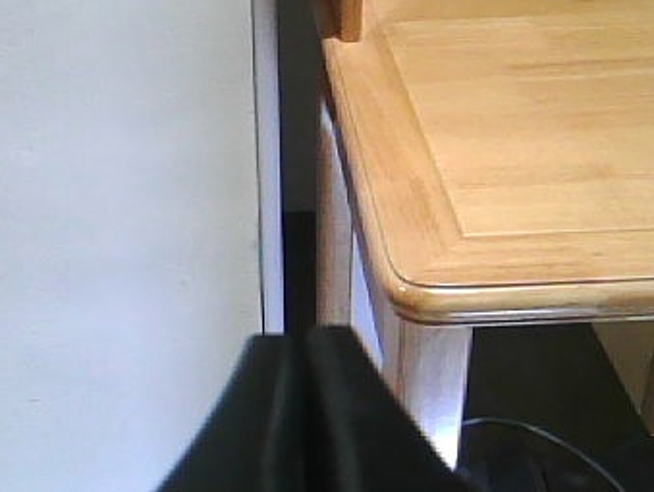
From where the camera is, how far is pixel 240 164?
2.434ft

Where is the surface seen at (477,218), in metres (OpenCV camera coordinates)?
(0.079, -0.014, 0.504)

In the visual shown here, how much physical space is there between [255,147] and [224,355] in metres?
0.204

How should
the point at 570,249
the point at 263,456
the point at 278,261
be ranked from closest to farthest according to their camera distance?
1. the point at 263,456
2. the point at 570,249
3. the point at 278,261

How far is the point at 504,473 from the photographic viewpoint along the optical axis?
135.9 centimetres

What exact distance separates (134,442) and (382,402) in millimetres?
838

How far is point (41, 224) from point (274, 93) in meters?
0.216

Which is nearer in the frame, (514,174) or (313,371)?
(313,371)

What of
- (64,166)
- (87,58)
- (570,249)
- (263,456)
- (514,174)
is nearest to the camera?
(263,456)

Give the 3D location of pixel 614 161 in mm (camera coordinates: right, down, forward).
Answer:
(165, -49, 555)

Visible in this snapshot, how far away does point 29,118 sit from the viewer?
69.9cm

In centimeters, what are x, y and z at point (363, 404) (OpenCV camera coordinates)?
(0.4, 1.6, 9.7)

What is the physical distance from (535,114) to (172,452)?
491mm

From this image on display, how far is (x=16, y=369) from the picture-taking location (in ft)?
2.738

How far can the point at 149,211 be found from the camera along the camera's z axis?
757mm

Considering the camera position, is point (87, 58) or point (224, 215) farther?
point (224, 215)

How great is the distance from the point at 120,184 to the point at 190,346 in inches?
6.85

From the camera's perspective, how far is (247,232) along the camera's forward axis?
0.781 meters

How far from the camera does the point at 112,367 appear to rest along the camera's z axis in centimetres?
84.5

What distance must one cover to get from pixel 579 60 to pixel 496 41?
0.063 meters

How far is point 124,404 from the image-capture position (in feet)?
2.857

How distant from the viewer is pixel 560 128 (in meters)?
0.586

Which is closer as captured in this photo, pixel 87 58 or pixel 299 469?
pixel 299 469
